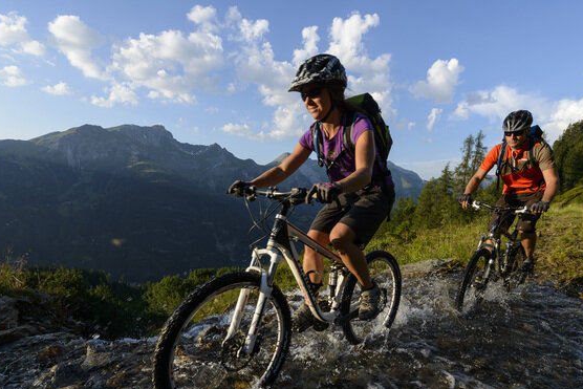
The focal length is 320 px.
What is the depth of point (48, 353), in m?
3.943
